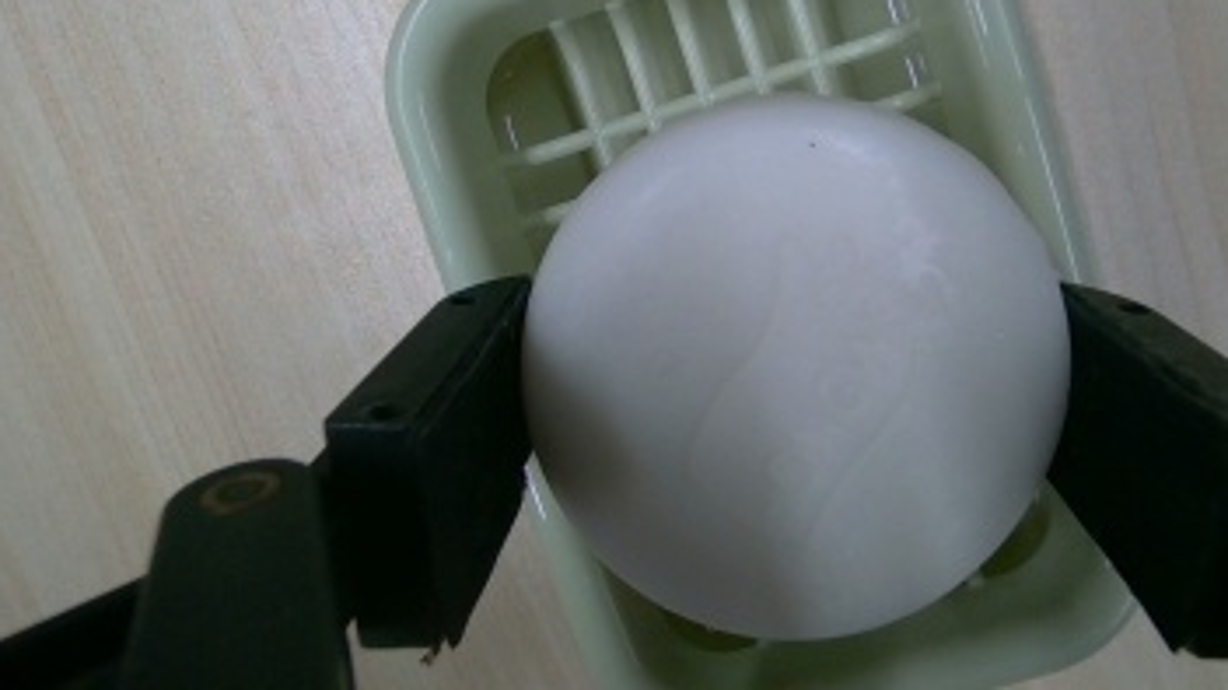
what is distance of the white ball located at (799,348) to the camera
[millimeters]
75 mm
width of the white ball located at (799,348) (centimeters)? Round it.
6 cm
